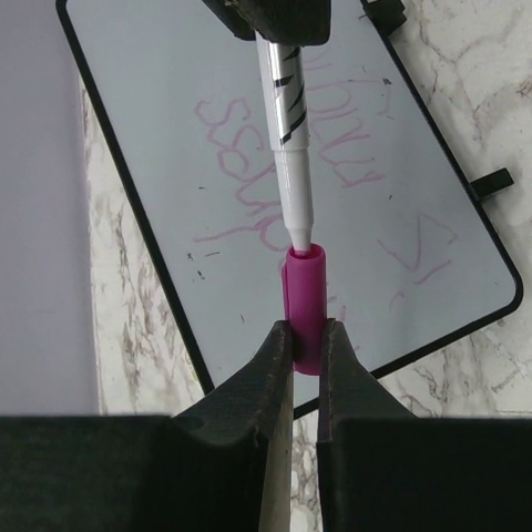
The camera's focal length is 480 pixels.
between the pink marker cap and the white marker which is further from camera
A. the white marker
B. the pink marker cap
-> B.
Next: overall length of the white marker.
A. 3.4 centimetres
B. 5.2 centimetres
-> B.
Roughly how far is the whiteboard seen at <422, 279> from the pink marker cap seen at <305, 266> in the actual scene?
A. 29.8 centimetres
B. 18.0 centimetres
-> B.
